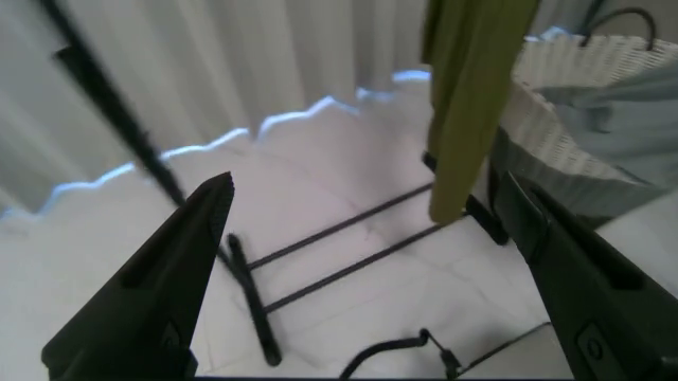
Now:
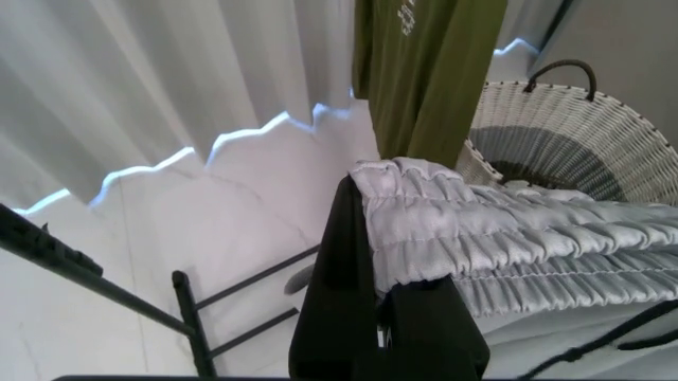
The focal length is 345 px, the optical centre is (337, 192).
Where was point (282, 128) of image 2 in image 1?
[326, 111]
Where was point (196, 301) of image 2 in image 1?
[249, 261]
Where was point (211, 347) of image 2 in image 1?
[265, 304]
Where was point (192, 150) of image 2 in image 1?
[242, 131]
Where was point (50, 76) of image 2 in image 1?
[126, 50]
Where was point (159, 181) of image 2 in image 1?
[213, 158]
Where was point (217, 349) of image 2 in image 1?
[271, 305]
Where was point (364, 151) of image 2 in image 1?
[407, 130]
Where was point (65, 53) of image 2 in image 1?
[142, 27]
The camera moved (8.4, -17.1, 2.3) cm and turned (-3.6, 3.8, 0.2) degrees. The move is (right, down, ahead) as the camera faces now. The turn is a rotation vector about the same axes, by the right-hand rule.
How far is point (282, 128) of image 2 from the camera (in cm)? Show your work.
In image 1: (326, 111)
Lens distortion: small
Corrected for the turn = (326, 111) rotated by (3.6, -3.8, -0.2) degrees = (302, 87)
Disparity in y = 87 - 128 = -41 px
Pixels from centre = 87 - 192 = -105 px
Depth = (focal length * move down - pixels from centre * move ahead) / disparity = (345 * (-17.1) - (-105) * 2.3) / (-41) = (-5899.5 - (-241.5)) / (-41) = -5658 / (-41) = 138.0 cm
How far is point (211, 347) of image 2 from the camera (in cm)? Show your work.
In image 1: (265, 304)
Lens distortion: small
Corrected for the turn = (265, 304) rotated by (3.6, -3.8, -0.2) degrees = (243, 282)
Disparity in y = 282 - 347 = -65 px
Pixels from centre = 282 - 192 = 90 px
Depth = (focal length * move down - pixels from centre * move ahead) / disparity = (345 * (-17.1) - 90 * 2.3) / (-65) = (-5899.5 - 207) / (-65) = -6106.5 / (-65) = 93.9 cm
